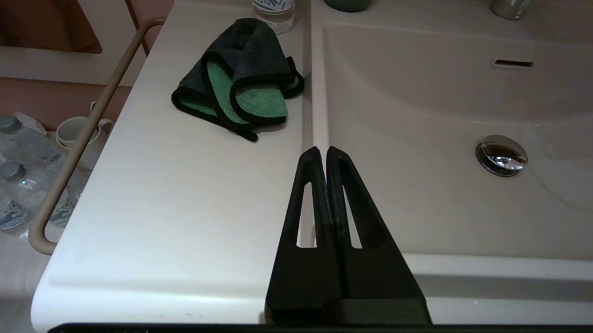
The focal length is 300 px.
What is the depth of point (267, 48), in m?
0.374
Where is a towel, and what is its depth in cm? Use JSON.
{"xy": [241, 79], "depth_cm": 34.0}
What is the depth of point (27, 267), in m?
0.681
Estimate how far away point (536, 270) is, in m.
0.224
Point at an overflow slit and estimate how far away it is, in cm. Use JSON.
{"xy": [511, 63], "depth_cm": 44.3}
